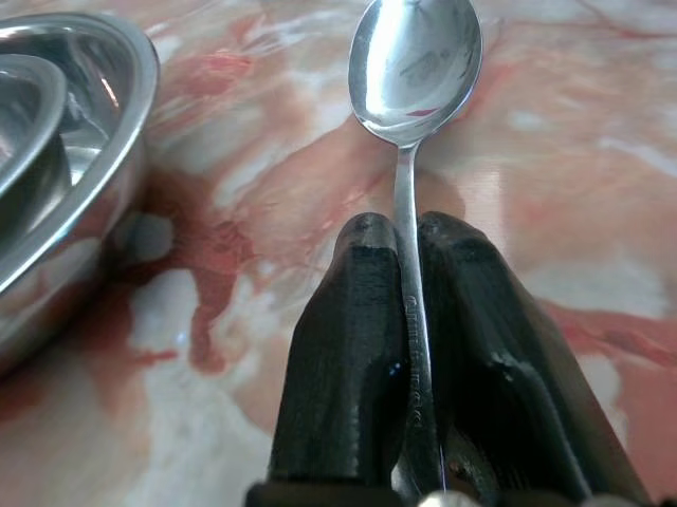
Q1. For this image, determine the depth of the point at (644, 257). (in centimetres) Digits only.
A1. 10

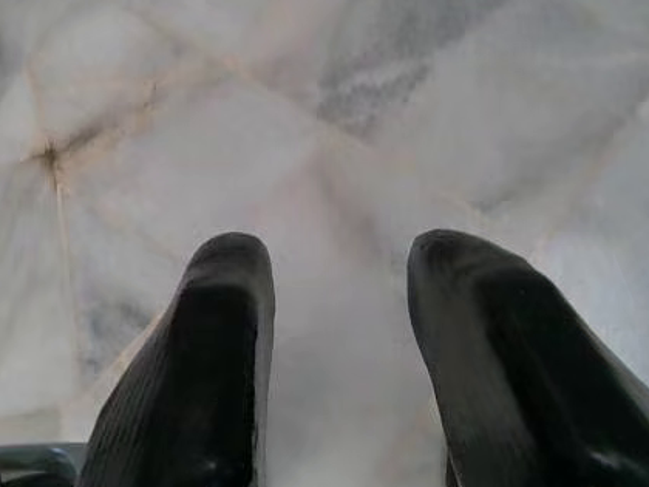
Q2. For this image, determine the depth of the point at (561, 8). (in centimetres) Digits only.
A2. 74

